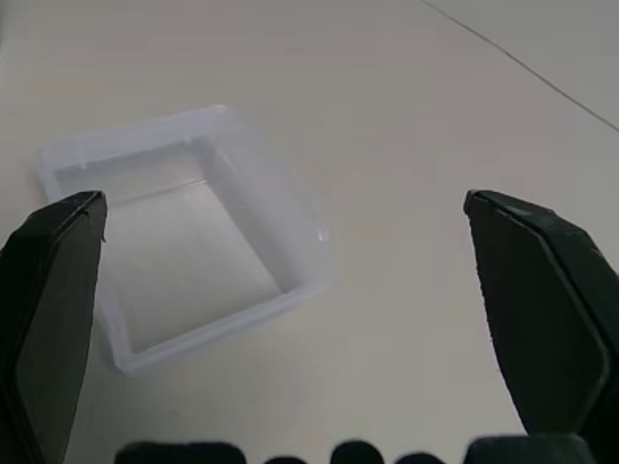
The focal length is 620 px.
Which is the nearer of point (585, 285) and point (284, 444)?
point (585, 285)

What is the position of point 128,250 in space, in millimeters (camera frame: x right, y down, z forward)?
(-87, 9, 292)

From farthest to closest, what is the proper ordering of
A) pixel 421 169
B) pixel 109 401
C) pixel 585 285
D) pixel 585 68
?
1. pixel 585 68
2. pixel 421 169
3. pixel 109 401
4. pixel 585 285

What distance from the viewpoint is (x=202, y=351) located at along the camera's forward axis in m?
0.270

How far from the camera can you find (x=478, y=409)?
28.9cm

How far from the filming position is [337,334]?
29.5cm

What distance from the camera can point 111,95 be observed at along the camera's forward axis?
0.365 meters

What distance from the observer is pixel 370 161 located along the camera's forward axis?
1.266 feet

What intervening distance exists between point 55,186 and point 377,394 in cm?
17.4

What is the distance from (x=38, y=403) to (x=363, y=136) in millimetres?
336

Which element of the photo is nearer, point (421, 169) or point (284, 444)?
point (284, 444)

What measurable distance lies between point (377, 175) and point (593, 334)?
0.971 feet

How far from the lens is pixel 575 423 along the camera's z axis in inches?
3.49

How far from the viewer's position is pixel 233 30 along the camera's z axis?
0.450 meters

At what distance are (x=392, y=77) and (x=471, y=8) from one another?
168mm

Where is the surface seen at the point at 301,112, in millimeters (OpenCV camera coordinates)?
(-6, -78, 401)

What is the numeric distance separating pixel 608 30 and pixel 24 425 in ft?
2.138

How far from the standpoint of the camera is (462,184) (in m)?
0.393

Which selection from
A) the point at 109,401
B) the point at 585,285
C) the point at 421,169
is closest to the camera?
the point at 585,285

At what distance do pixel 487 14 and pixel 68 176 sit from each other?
16.84 inches

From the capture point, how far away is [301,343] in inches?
11.27

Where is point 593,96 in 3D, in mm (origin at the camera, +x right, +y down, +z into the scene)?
(222, -108, 509)

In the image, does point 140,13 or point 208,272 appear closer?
point 208,272
